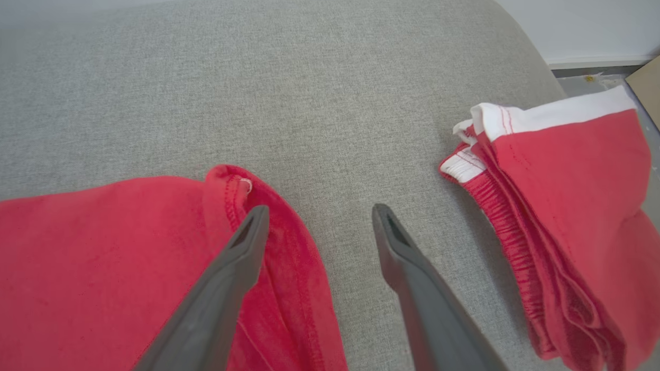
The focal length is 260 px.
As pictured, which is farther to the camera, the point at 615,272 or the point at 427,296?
the point at 615,272

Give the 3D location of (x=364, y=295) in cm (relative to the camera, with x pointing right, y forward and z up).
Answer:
(1.9, 14.1, -6.2)

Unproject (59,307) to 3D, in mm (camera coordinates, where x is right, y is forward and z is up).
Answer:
(-138, 120, -62)

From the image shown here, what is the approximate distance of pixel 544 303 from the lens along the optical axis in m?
0.12

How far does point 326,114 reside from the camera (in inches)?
7.27

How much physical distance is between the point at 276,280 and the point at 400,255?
7.9 centimetres

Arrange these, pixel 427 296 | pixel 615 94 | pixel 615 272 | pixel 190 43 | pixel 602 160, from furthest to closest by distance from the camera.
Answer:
pixel 190 43 → pixel 615 94 → pixel 602 160 → pixel 615 272 → pixel 427 296

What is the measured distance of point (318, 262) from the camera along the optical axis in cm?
13.7

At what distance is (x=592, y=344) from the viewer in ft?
0.36

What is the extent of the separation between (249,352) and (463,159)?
0.16m

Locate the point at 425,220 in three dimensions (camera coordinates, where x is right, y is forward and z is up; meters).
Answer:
(0.060, 0.161, -0.022)

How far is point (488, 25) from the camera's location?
261 mm

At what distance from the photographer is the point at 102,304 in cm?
12.3

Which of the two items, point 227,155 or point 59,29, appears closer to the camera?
point 227,155

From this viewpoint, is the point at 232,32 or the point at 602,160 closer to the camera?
the point at 602,160

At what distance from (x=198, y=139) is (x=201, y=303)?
5.14 inches

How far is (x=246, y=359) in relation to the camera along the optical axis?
0.12 metres

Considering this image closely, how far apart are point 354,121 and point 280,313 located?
131mm

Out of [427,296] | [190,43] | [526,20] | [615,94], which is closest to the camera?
[427,296]

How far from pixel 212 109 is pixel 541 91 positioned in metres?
0.27

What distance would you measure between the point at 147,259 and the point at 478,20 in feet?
1.12

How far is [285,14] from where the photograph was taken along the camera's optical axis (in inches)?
9.13

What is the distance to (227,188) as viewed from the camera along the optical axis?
0.13m
